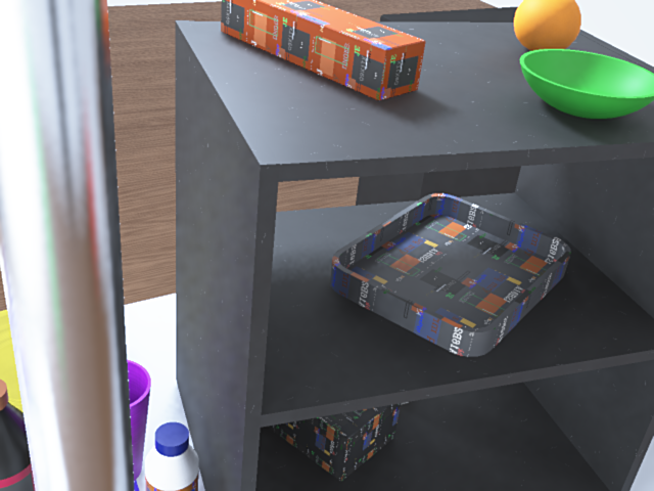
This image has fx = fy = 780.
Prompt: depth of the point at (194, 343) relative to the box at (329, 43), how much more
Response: ~0.165 m

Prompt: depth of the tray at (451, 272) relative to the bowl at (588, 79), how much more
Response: ~0.126 m

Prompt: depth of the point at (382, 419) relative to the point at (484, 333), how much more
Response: ~0.159 m

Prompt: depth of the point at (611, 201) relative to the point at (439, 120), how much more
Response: ~0.219 m

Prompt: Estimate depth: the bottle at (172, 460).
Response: ~0.686 m

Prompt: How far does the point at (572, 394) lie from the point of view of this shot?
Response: ~0.863 m

